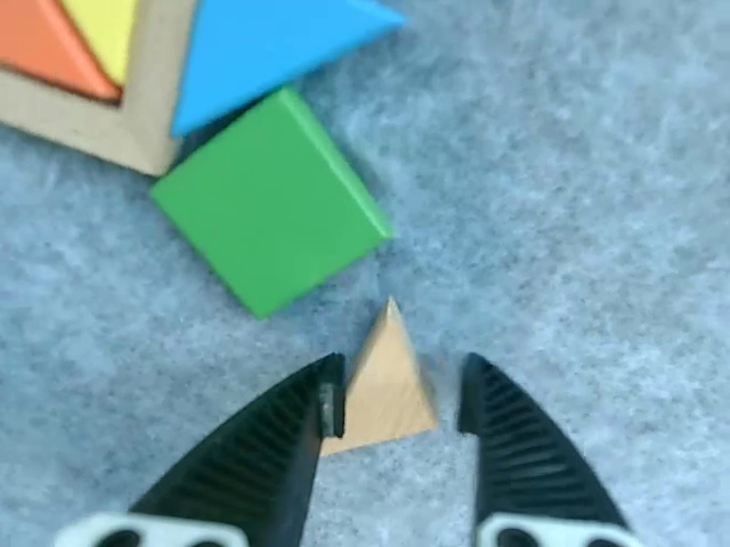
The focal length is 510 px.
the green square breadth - 3.6 centimetres
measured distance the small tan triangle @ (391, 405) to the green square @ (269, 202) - 5.5 centimetres
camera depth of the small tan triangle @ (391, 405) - 12.2 centimetres
